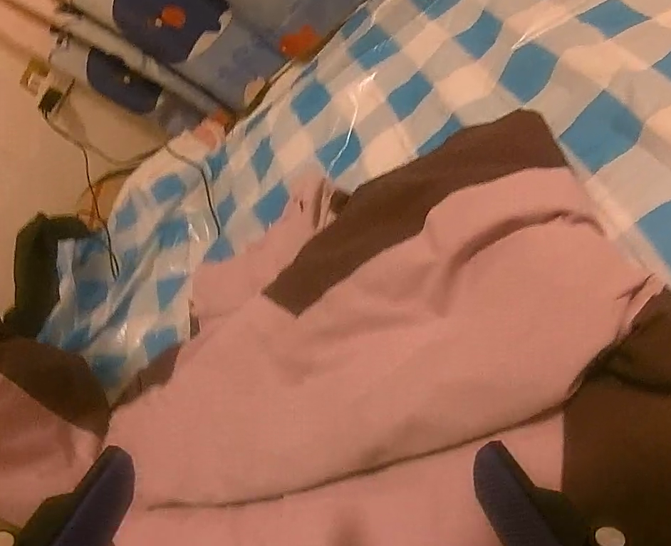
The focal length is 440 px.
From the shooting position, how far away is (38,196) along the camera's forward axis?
3.455ft

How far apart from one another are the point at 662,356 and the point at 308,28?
85.3 centimetres

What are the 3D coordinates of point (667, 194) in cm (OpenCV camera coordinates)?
(18.8, -5.2, 19.4)

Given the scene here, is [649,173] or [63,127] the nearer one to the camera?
[649,173]

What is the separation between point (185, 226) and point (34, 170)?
755mm

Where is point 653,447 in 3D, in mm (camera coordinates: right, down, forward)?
(114, 56, 115)

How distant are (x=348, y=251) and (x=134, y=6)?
2.572 feet

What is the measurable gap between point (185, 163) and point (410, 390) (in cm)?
67.2

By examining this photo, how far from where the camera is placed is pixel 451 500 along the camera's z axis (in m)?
0.163

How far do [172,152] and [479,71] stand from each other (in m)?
0.577

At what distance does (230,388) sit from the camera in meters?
0.344

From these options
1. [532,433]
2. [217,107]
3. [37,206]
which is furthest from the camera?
[37,206]

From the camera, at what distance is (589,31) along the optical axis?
301 mm

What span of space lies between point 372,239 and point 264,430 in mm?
143

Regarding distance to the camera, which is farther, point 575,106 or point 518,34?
point 518,34

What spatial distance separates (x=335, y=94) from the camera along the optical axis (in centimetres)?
55.3

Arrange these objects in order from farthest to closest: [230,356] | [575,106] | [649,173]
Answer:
[230,356] → [575,106] → [649,173]

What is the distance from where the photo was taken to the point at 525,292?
18.1cm

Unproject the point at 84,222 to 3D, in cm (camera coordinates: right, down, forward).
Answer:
(-46.8, -10.8, 72.8)

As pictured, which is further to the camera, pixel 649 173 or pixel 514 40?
pixel 514 40

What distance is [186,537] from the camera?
0.889 ft

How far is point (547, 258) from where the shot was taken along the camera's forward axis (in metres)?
0.180

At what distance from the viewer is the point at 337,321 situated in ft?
0.916
